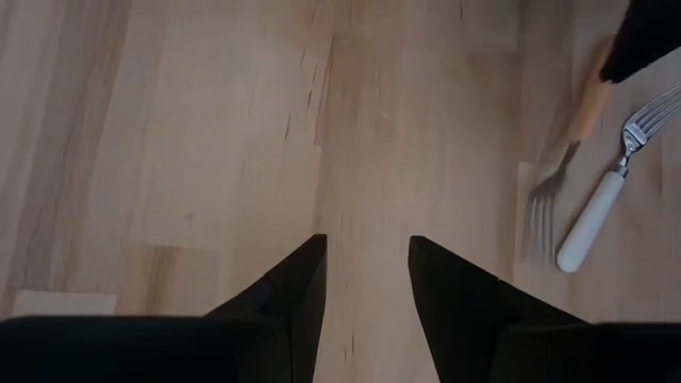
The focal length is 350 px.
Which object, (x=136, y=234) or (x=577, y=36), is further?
(x=577, y=36)

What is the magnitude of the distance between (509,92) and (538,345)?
23.2cm

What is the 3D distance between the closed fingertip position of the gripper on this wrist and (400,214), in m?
0.105

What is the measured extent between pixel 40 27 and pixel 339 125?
6.21 inches

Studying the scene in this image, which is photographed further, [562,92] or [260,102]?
[562,92]

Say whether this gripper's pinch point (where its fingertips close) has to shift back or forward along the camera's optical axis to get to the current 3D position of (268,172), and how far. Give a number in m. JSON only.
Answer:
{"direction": "forward", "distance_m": 0.082}

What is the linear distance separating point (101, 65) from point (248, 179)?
93 mm

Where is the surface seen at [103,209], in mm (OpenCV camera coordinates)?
(-118, 7, 168)

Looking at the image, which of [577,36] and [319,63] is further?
[577,36]

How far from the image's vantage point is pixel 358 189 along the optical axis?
205mm

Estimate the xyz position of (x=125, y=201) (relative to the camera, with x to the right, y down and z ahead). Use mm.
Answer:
(-109, 3, 171)

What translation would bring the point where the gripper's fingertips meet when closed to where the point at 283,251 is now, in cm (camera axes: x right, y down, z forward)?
(-4.3, 1.2, 8.0)

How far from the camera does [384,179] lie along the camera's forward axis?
210 millimetres

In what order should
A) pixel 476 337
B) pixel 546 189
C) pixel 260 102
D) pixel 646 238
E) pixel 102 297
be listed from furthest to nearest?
pixel 646 238 > pixel 546 189 > pixel 260 102 > pixel 102 297 > pixel 476 337

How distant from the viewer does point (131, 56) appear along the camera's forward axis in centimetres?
17.9

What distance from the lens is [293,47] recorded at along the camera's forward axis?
20.3 cm

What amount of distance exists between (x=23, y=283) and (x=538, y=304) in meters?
0.206

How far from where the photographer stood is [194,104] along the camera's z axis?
0.606ft

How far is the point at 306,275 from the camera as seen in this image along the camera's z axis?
0.250 ft

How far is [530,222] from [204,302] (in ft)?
0.695

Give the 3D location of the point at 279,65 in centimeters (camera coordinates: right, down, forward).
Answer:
(-3.7, -7.5, 20.0)

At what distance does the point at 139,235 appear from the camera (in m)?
0.171

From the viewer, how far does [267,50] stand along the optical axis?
0.652 ft

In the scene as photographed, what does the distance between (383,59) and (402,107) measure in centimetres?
3.3

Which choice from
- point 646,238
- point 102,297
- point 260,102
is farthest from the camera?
point 646,238

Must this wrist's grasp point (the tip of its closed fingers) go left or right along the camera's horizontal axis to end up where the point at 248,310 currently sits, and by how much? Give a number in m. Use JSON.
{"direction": "left", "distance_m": 0.027}

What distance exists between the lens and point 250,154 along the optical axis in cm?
19.0
